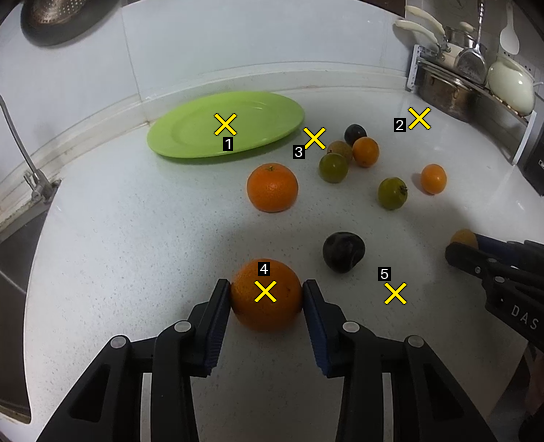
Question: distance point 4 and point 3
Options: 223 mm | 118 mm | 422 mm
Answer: 223 mm

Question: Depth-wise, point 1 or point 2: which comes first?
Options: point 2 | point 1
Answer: point 1

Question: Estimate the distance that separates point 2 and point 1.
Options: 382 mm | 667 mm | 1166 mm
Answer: 382 mm

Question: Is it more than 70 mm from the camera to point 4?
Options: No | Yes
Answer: Yes

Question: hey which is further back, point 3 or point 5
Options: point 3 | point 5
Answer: point 3

